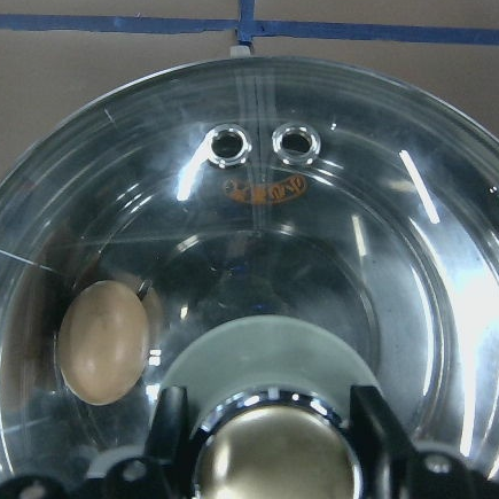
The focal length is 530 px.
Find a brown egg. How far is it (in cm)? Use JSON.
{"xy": [104, 329], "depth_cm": 24.7}
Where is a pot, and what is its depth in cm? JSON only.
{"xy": [365, 258], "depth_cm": 27.1}
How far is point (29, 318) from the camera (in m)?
0.218
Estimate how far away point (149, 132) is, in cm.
21.8
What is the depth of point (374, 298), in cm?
27.6
